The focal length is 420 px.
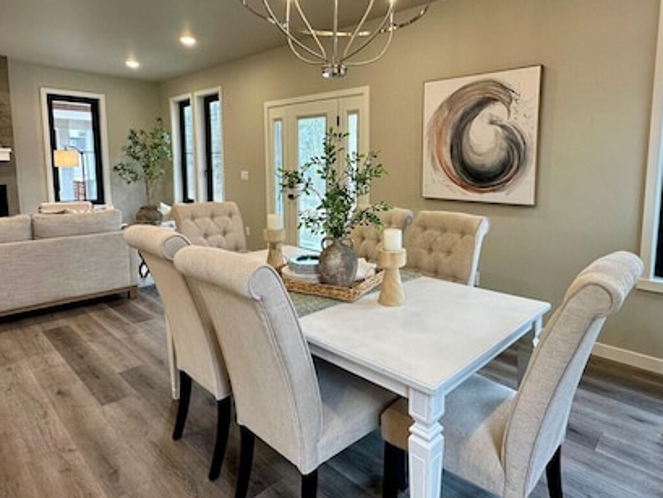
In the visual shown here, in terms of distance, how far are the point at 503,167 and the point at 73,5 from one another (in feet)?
12.7

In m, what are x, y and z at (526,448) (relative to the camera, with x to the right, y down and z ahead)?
(0.55, 0.54, 1.16)

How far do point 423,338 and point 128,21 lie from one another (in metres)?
4.21

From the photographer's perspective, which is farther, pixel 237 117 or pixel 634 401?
pixel 237 117

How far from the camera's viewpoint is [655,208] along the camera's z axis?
2.33m

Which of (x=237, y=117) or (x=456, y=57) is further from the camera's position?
(x=237, y=117)

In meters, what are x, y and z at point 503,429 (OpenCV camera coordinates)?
(0.55, 0.55, 1.31)

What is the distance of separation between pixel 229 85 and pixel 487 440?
5396mm

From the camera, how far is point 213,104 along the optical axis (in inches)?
244

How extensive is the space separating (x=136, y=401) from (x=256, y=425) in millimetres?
1300

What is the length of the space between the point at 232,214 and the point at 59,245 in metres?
1.70

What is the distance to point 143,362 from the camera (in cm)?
299

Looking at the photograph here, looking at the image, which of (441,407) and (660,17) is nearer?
(441,407)

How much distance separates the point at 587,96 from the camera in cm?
249

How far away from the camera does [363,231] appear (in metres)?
2.70

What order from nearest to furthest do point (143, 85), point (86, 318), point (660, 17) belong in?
point (660, 17)
point (86, 318)
point (143, 85)

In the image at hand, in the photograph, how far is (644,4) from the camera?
7.20 feet

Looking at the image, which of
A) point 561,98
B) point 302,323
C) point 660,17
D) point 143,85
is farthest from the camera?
point 143,85

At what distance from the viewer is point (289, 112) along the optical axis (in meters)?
4.73

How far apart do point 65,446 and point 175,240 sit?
51.2 inches

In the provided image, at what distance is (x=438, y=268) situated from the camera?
2.41 meters

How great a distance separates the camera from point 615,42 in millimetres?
2334

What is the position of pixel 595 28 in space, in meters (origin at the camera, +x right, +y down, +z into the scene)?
(1.71, -1.42, 2.39)
